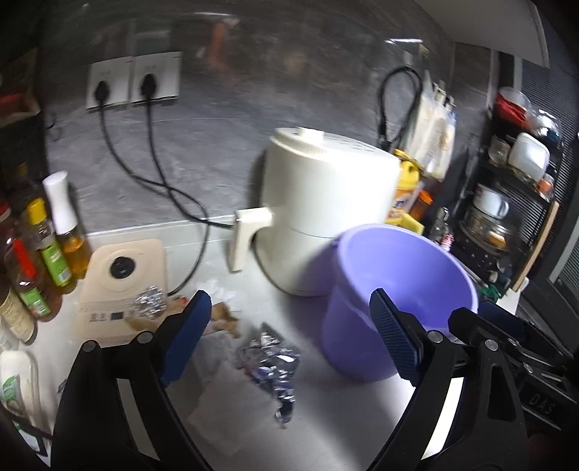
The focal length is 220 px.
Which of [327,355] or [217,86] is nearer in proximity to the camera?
[327,355]

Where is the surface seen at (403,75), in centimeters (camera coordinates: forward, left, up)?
(44.8, -32.4, 44.4)

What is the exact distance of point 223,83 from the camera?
0.322 metres

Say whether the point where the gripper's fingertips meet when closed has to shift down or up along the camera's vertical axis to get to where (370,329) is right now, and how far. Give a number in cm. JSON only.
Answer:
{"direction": "down", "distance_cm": 5.7}

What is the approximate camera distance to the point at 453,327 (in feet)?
0.336

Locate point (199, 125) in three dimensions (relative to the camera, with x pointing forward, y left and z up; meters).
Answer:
(0.348, 0.160, 0.194)

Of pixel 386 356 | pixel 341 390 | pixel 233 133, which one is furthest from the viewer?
pixel 233 133

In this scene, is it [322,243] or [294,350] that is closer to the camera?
[294,350]

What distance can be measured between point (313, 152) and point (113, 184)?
369 millimetres

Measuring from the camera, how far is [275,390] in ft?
0.690

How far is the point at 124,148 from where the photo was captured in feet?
0.984

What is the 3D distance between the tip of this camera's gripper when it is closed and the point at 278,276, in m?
0.252

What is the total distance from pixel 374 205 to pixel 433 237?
0.466 meters

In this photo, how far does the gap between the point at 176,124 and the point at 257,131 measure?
16.0cm

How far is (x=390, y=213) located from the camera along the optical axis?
2.012 feet

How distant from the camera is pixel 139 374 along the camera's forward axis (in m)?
0.050

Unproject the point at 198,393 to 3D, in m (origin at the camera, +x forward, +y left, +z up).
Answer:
(0.210, 0.114, -0.203)

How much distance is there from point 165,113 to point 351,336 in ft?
1.440

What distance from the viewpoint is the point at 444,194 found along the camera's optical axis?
628 mm

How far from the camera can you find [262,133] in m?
0.414

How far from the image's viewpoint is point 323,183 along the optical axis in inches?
10.65

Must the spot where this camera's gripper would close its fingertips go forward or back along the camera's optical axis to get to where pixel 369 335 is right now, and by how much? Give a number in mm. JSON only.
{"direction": "forward", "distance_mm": 66}

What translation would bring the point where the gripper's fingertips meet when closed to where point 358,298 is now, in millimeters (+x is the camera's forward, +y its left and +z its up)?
(56, -63, -24)

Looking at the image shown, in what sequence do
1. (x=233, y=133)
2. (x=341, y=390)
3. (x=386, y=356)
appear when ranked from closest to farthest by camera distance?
(x=386, y=356), (x=341, y=390), (x=233, y=133)

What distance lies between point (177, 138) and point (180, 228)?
184mm

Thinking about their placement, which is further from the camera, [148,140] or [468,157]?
[468,157]

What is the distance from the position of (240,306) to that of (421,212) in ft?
2.282
